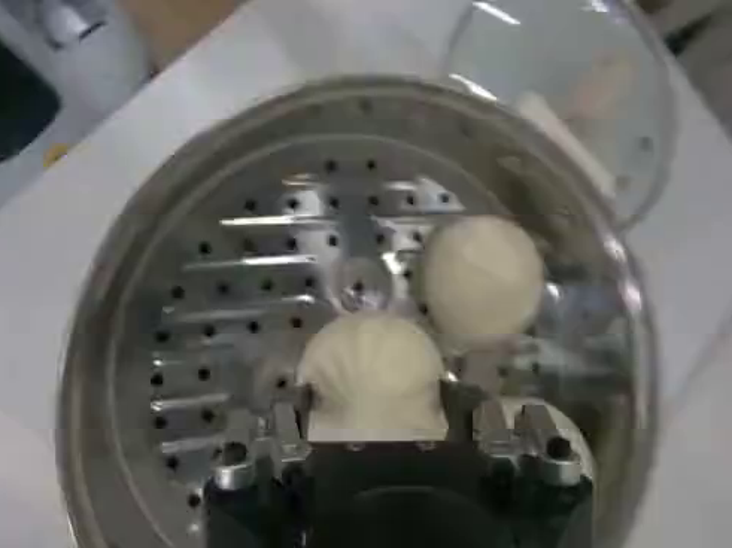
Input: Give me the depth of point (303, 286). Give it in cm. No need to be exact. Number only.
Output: 28
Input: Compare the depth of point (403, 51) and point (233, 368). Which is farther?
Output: point (403, 51)
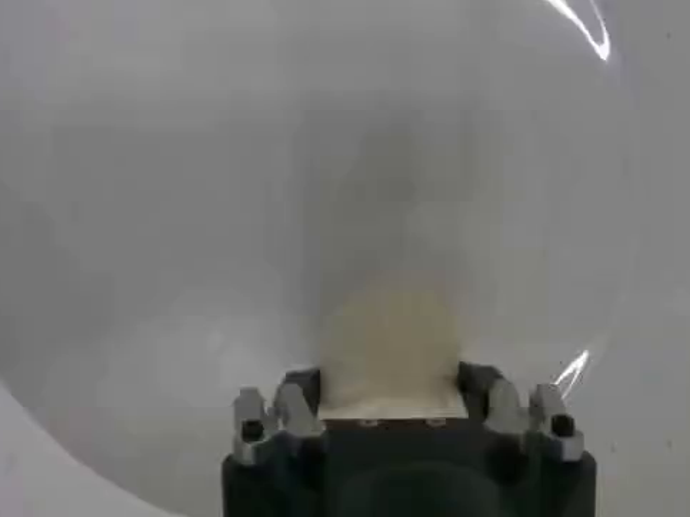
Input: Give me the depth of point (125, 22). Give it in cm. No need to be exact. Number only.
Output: 21
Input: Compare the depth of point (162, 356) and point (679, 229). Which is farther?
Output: point (679, 229)
